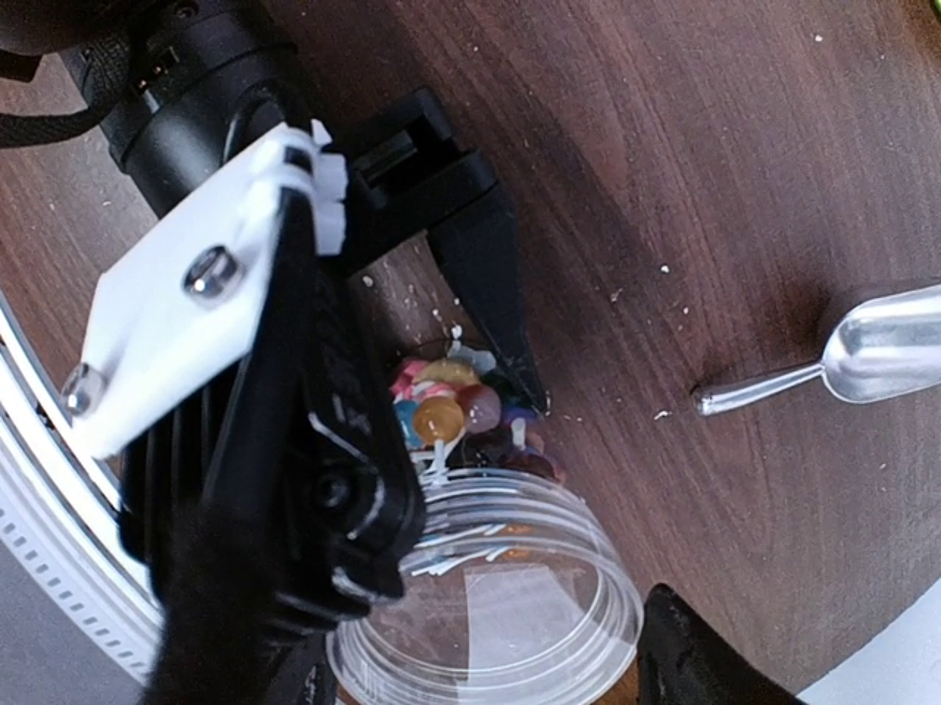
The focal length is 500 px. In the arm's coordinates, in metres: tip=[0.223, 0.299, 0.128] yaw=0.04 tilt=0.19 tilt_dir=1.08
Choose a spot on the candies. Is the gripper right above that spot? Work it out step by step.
Candies: at (443, 419)
Where the gripper would land: (454, 412)
Error right in the picture ~ -0.006 m
Error up in the picture ~ 0.023 m
Picture right, in the arm's axes = (cos(yaw), sin(yaw)) = (cos(0.04), sin(0.04)) = (0.999, 0.040)
Picture up, in the arm's axes = (-sin(yaw), cos(yaw)) = (-0.040, 0.999)
Move = error right * picture right + error up * picture up = -0.006 * (0.999, 0.040) + 0.023 * (-0.040, 0.999) = (-0.007, 0.023) m
Target = tip + move = (0.223, 0.299) + (-0.007, 0.023) = (0.216, 0.322) m
Distance to move = sqrt((-0.007)**2 + 0.023**2) = 0.024 m
Lined up (within 0.02 m)? 0.024 >= 0.02, so no
